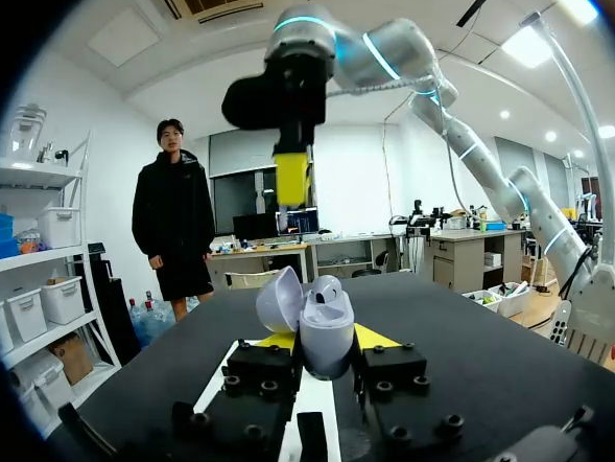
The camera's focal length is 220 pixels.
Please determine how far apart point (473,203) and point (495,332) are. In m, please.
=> About 3.44 meters.
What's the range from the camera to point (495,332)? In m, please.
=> About 0.22 meters.
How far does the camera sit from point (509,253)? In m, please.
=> About 1.39 meters.
